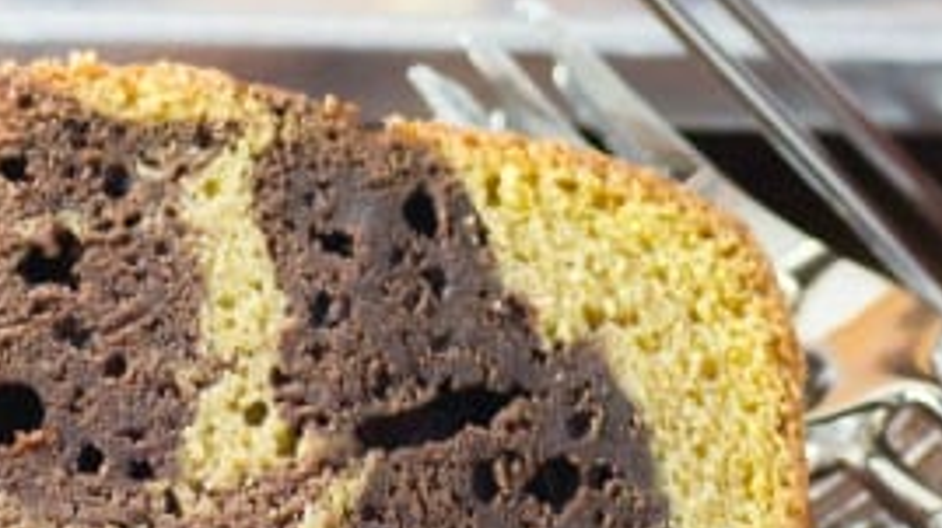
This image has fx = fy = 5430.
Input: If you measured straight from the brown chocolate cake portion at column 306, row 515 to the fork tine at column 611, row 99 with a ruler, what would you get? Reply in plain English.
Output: That's roughly 8.4 cm.
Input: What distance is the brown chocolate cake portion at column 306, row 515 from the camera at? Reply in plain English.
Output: The depth is 49.3 cm.
